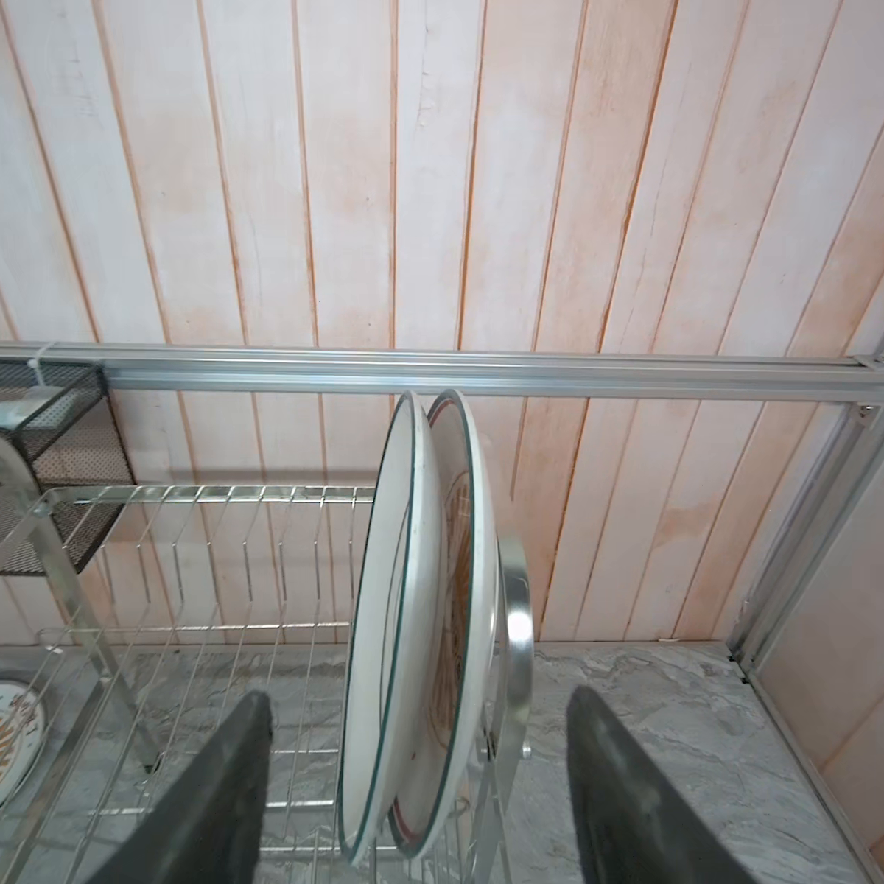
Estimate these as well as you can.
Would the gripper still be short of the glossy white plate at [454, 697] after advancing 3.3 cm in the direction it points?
Yes.

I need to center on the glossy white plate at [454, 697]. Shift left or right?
Right.

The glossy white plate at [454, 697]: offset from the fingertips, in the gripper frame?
Right by 1.5 cm, down by 6.8 cm, forward by 5.4 cm.

